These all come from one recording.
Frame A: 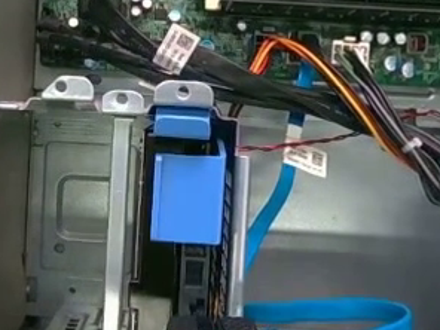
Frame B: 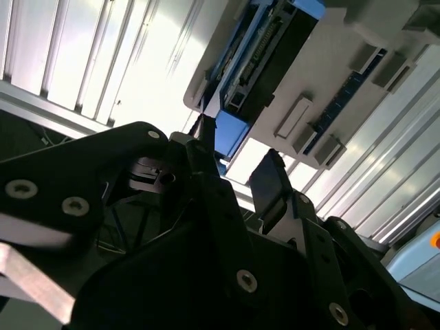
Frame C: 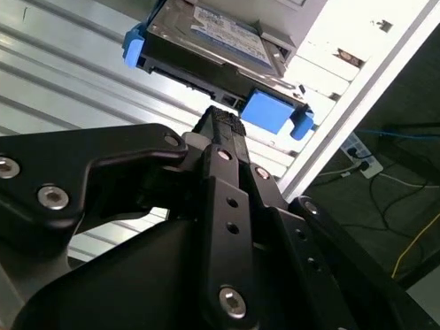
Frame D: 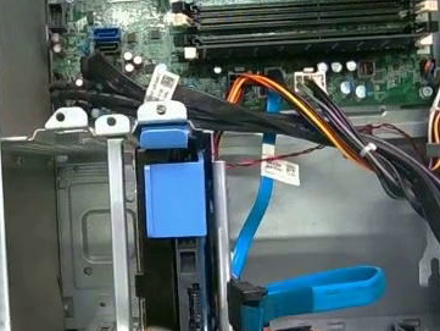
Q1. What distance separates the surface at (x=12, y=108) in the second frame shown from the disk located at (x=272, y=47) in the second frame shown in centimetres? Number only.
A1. 32.2

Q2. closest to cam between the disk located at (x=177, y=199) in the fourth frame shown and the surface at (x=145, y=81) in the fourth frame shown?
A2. disk located at (x=177, y=199) in the fourth frame shown

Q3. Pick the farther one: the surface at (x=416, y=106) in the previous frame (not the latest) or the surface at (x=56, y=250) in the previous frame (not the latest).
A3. surface at (x=416, y=106) in the previous frame (not the latest)

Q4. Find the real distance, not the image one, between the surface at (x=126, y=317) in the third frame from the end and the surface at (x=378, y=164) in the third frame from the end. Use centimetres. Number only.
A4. 40.3

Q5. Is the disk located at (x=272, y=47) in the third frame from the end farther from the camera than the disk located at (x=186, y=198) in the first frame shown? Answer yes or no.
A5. no

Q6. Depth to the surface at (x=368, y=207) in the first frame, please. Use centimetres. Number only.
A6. 34.8

